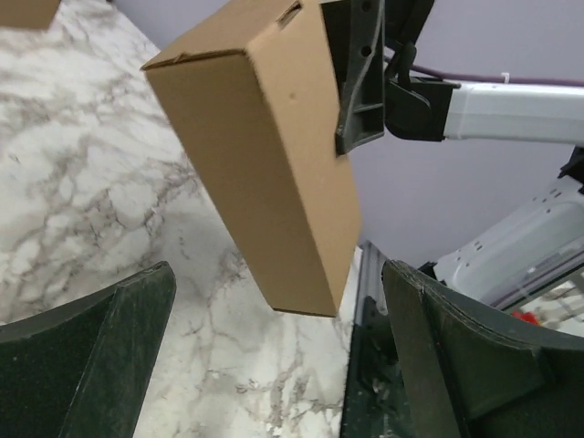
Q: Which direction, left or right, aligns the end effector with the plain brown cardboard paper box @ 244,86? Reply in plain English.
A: My answer: left.
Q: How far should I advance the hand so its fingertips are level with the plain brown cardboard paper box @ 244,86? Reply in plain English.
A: That'd be 48mm.
